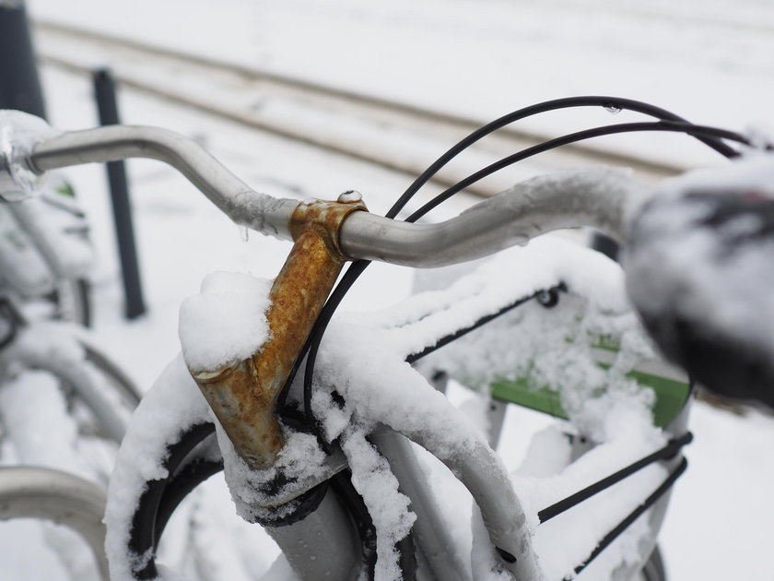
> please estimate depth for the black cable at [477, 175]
Around 67.6 centimetres.
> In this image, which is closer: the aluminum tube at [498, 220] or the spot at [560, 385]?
Pretty sure it's the aluminum tube at [498, 220].
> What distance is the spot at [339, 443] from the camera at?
Approximately 64.9 centimetres.
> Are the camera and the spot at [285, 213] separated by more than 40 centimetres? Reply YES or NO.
YES.
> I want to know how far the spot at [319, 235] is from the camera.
I'd estimate 63.2 centimetres.
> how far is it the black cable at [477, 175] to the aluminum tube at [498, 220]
Roughly 11.9 centimetres in a straight line.
